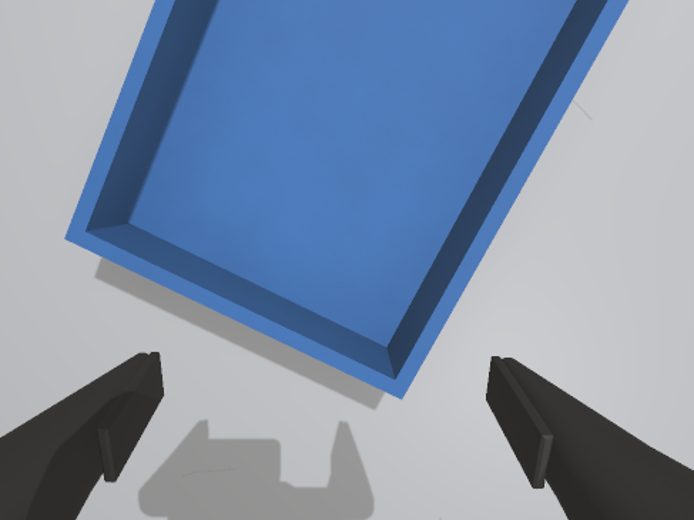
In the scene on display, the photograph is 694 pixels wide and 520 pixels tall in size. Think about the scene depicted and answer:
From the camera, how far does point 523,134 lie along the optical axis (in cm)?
23.3

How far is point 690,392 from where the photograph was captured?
294mm

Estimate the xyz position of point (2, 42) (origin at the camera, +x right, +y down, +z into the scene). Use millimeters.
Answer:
(-178, -112, 258)

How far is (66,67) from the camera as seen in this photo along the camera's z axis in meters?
0.260

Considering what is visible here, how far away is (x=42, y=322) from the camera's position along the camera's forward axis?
28.2 cm

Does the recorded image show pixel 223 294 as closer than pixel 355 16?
Yes

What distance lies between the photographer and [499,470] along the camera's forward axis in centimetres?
30.1

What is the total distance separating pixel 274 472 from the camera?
0.983 feet

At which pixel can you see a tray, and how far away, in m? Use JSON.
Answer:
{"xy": [345, 126], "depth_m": 0.264}

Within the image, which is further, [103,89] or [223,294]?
[103,89]

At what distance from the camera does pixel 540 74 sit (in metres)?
0.253

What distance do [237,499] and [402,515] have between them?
101mm

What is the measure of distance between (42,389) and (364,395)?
0.624 feet

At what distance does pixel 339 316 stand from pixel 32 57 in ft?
0.691

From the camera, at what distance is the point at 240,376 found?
11.39 inches

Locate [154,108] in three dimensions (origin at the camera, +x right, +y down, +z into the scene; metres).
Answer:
(-0.091, -0.071, 0.239)

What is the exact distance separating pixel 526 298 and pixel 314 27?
7.11 inches
